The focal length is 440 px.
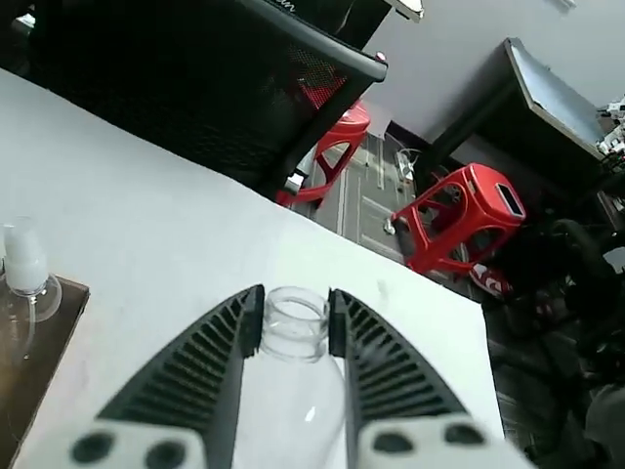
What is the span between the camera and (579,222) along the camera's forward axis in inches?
59.79

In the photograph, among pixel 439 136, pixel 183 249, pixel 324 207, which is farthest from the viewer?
pixel 439 136

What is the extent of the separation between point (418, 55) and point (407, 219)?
771mm

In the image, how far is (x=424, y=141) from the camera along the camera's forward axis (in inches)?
88.28

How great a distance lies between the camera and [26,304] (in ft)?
0.92

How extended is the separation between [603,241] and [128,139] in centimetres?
138.4

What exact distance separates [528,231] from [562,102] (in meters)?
0.53

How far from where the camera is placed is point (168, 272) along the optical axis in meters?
0.46

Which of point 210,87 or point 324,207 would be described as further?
point 324,207

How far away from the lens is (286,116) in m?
0.63

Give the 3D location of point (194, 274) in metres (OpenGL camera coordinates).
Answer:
(-0.135, -0.041, -0.469)

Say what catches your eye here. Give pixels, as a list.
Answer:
- black mesh chair [196, 88]
- clear bottle [293, 390]

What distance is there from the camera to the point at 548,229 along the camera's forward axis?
59.71 inches

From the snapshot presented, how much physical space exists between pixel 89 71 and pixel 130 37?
92 mm

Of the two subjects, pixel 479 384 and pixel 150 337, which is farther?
pixel 479 384

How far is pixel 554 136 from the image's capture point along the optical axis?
1965mm

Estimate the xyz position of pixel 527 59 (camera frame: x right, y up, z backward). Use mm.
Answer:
(847, 724, -1817)

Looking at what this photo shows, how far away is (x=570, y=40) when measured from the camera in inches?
71.68
